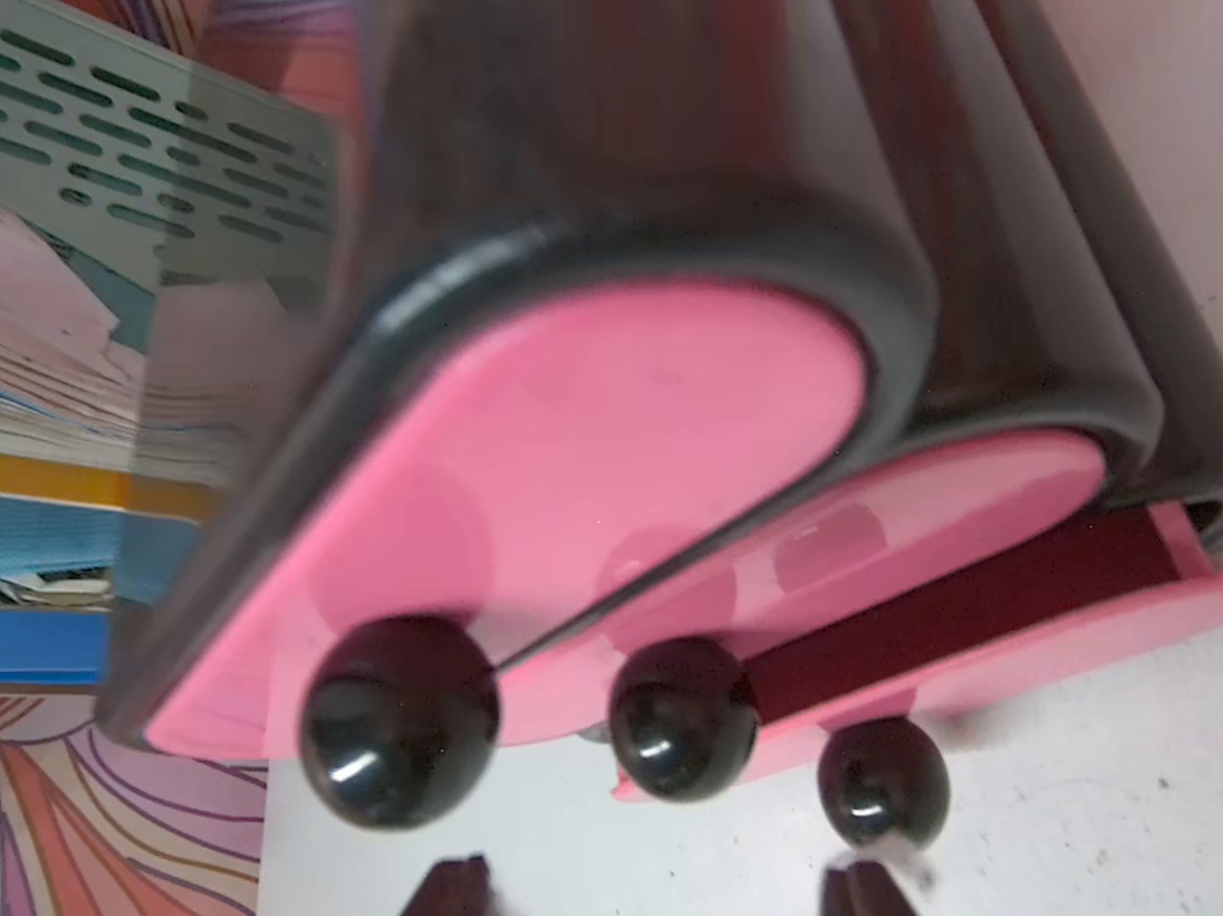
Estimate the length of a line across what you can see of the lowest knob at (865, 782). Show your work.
Real span ≈ 2.9 cm
Edges: (818, 782), (949, 782)
Apparent span = 949 − 818 = 131 px
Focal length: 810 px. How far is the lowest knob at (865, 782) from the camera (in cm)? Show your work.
Depth = focal length × real span / apparent span = 810 × 2.9 / 131 = 17.9 cm
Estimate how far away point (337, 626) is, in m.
0.129
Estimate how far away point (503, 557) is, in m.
0.116
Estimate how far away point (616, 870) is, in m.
0.314
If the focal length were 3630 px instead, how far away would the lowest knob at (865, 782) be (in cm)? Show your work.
Depth = focal length × real span / apparent span = 3630 × 2.9 / 131 = 80.4 cm
